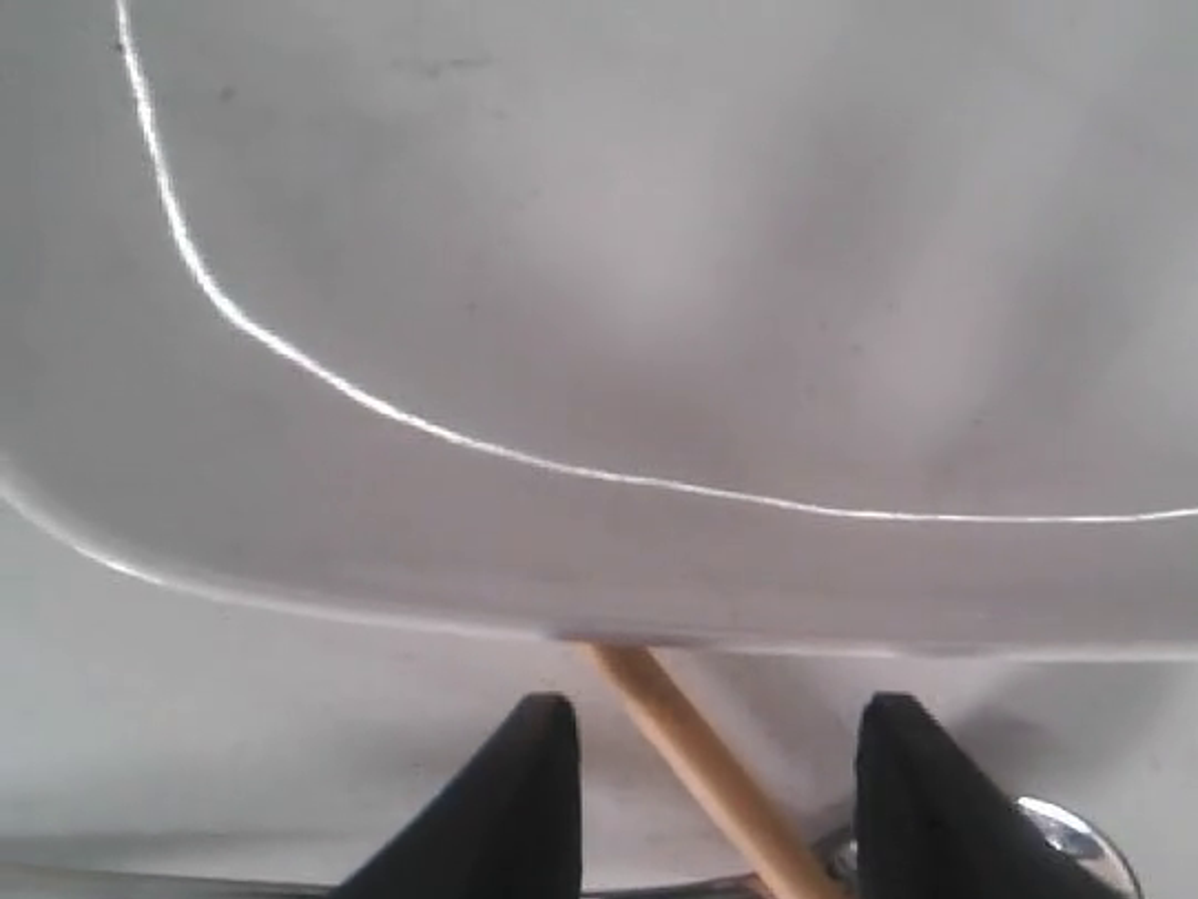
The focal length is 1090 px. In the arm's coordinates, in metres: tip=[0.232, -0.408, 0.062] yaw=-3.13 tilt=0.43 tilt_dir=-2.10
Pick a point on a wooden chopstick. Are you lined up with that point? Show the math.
Wooden chopstick: pixel (742, 815)
Spot straight below the gripper: (673, 724)
Offset right in the image ≈ 0.009 m
Offset up in the image ≈ -0.012 m
Image right, in the arm's axes = (cos(yaw), sin(yaw)) = (cos(-3.13), sin(-3.13)) = (-1.000, -0.012)
Image up, in the arm's axes = (-sin(yaw), cos(yaw)) = (0.012, -1.000)
Move = offset right × image right + offset up × image up = 0.009 × (-1.000, -0.012) + (-0.012) × (0.012, -1.000) = (-0.009, 0.012) m
New position = tip + move = (0.232, -0.408) + (-0.009, 0.012) = (0.223, -0.396) m
Length of the move = √((-0.009)² + 0.012²) = 0.015 m
Lined up (within 0.02 m)? 0.015 < 0.02, so yes
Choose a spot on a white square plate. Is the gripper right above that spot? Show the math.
White square plate: pixel (776, 266)
Spot straight below the gripper: (673, 724)
Offset right in the image ≈ 0.015 m
Offset up in the image ≈ 0.062 m
Image right, in the arm's axes = (cos(yaw), sin(yaw)) = (cos(-3.13), sin(-3.13)) = (-1.000, -0.012)
Image up, in the arm's axes = (-sin(yaw), cos(yaw)) = (0.012, -1.000)
Move = offset right × image right + offset up × image up = 0.015 × (-1.000, -0.012) + 0.062 × (0.012, -1.000) = (-0.014, -0.062) m
New position = tip + move = (0.232, -0.408) + (-0.014, -0.062) = (0.218, -0.470) m
Length of the move = √((-0.014)² + (-0.062)²) = 0.064 m
Lined up (within 0.02 m)? 0.064 ≥ 0.02, so no
